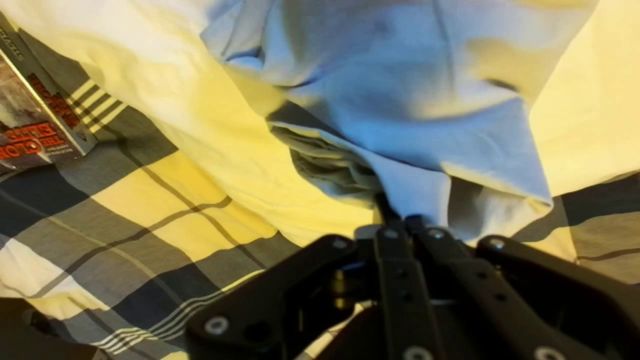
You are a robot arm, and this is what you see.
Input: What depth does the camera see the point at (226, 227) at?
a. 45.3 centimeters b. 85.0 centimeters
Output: a.
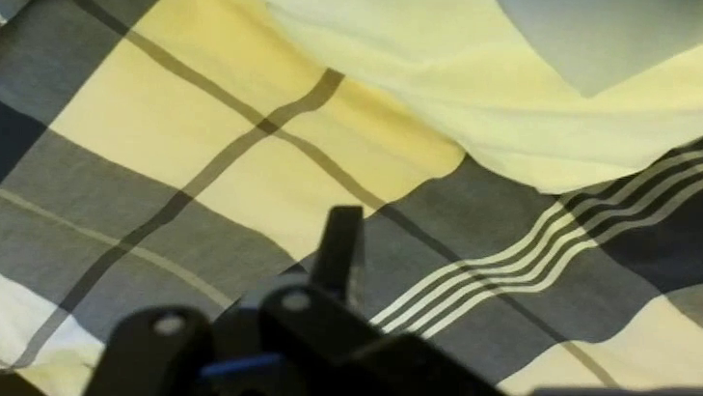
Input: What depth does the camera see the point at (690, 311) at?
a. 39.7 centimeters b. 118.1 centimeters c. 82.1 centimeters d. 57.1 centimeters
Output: a.
